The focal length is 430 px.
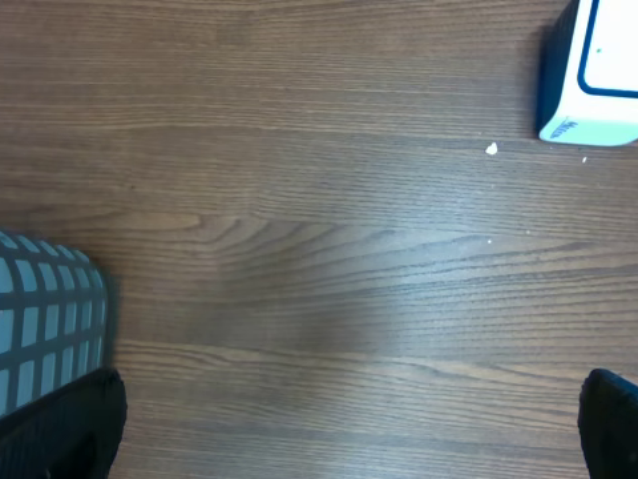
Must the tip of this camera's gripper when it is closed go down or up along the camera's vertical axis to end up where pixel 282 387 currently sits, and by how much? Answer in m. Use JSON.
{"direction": "down", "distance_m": 0.105}

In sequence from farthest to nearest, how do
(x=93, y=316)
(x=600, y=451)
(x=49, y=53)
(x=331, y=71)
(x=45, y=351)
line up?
(x=49, y=53) > (x=331, y=71) > (x=93, y=316) > (x=45, y=351) > (x=600, y=451)

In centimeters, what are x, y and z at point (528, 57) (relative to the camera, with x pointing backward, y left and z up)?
(-40.9, -20.5, 17.8)

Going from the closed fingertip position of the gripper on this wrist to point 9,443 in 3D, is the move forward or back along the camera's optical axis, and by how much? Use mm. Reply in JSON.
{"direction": "back", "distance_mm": 29}

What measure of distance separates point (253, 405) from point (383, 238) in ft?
0.654

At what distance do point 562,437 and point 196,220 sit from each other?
0.402 meters

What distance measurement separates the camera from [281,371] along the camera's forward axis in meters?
0.410

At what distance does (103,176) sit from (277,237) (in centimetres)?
18.4

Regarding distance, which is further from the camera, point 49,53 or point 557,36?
point 49,53

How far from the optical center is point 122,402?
9.5 centimetres

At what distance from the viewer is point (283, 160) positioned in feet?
1.388

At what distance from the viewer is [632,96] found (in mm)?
335

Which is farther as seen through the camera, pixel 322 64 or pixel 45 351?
pixel 322 64

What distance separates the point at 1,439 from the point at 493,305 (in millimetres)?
393

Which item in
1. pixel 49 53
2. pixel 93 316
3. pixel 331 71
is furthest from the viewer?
pixel 49 53

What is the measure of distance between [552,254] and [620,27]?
0.196 m

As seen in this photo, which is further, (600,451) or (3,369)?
(3,369)

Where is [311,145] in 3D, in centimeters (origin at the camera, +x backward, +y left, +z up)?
(-42.2, 0.6, 9.1)

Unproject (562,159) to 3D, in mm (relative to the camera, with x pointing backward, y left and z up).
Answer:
(-399, -235, 77)

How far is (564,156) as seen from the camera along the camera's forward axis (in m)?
0.399

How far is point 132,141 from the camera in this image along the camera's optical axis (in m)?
0.438

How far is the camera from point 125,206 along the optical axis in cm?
43.4

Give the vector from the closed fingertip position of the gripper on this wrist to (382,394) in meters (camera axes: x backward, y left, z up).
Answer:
(-0.305, -0.054, -0.111)

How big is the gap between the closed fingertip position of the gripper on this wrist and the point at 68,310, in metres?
0.293

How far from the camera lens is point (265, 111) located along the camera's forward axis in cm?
42.8

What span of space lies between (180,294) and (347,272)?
16.2 centimetres

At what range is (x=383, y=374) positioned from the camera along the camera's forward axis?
0.401 metres
